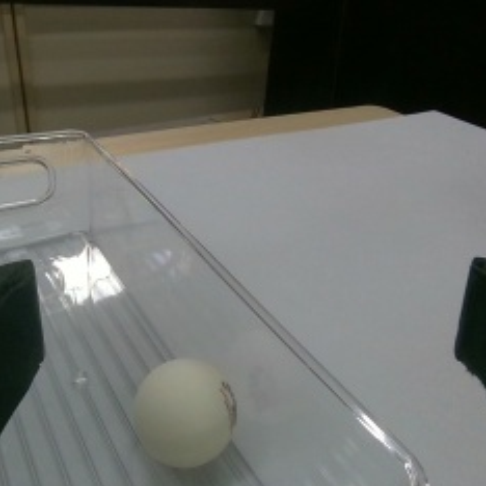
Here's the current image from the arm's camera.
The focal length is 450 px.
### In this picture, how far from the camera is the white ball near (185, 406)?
The range from the camera to the white ball near (185, 406) is 16.5 cm.

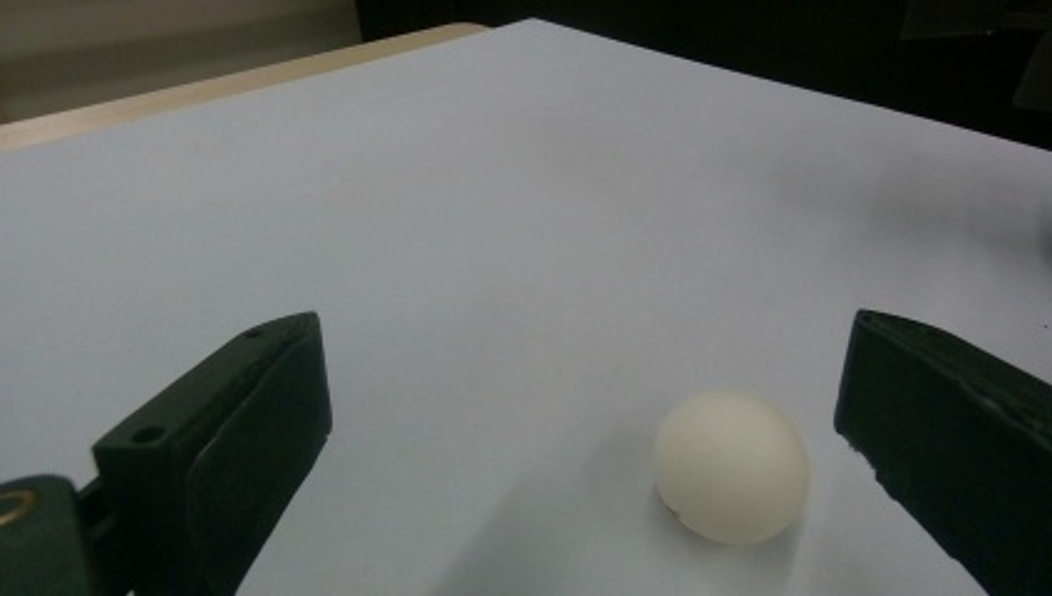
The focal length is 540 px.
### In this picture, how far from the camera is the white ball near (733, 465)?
The range from the camera to the white ball near (733, 465) is 13.7 cm.

